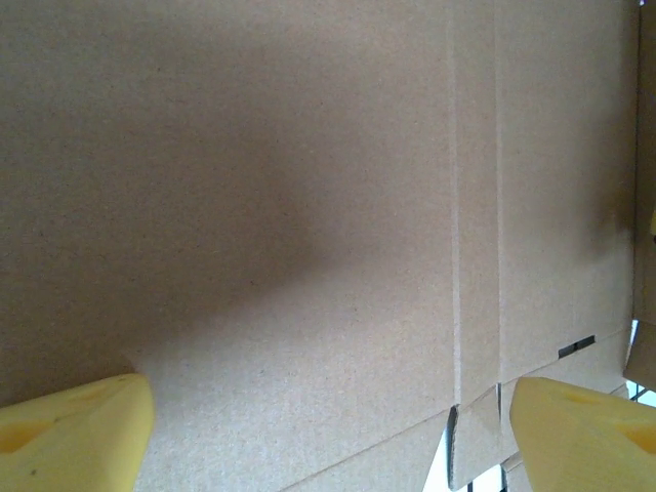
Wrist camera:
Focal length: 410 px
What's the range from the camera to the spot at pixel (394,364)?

Around 14.2 cm.

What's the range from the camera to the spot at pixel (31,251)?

Around 8.3 cm.

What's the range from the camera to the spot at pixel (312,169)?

Around 11.9 cm.

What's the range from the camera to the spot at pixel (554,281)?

Around 20.1 cm.

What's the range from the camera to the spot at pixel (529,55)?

Around 17.7 cm.

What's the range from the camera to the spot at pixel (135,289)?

Around 9.4 cm.

